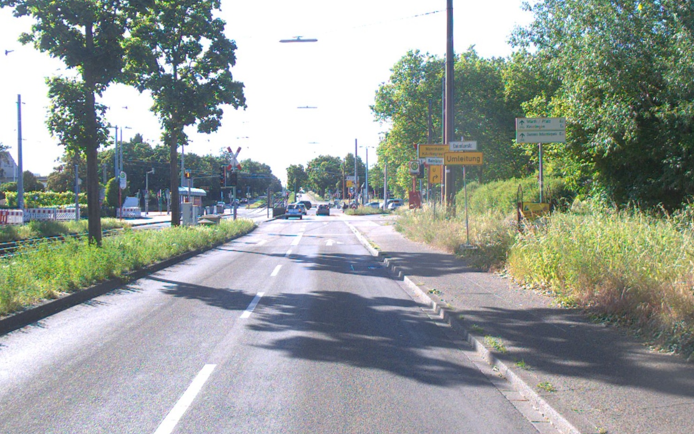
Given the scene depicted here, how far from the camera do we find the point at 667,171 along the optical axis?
22.8 meters

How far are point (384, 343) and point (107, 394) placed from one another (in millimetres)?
3294

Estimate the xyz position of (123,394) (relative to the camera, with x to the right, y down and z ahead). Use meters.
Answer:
(-1.79, 1.36, 6.15)

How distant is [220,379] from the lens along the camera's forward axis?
7.00 meters

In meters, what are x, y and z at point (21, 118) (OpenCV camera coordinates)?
(-27.86, -8.01, 65.00)

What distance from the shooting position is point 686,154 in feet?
71.6

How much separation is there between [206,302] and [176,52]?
58.4 ft

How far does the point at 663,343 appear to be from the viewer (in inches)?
300

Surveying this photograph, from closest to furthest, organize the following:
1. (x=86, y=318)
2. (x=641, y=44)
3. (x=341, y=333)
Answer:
1. (x=341, y=333)
2. (x=86, y=318)
3. (x=641, y=44)

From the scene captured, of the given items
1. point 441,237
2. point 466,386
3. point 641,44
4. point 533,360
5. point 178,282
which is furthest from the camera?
point 641,44

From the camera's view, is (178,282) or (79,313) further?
(178,282)

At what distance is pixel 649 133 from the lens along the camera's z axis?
77.4ft

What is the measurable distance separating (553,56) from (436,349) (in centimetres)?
2133

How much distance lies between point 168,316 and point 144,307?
95cm

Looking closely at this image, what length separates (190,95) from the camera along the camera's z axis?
25861 mm

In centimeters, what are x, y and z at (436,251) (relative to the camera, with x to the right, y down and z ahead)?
(259, 94, 2217)

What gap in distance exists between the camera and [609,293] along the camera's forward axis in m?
9.83

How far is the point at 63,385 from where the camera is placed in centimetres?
657

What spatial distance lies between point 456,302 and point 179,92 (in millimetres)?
17075

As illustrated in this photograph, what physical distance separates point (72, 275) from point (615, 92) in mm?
17820

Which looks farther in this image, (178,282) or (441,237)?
(441,237)

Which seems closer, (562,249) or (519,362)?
(519,362)

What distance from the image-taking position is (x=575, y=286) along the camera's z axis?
36.4 ft
